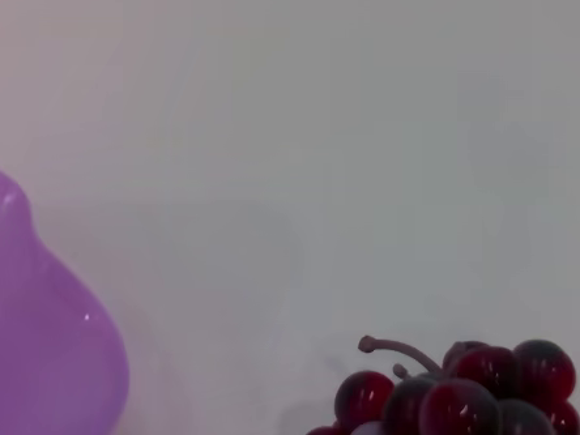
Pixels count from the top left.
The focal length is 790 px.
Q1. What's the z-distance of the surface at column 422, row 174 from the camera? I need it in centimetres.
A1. 33.4

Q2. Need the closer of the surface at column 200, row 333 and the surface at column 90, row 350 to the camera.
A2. surface at column 90, row 350

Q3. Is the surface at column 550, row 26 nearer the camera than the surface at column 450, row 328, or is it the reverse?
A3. surface at column 450, row 328

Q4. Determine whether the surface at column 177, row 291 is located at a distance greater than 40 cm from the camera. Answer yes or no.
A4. No

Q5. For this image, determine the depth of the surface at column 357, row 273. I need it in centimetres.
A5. 29.3

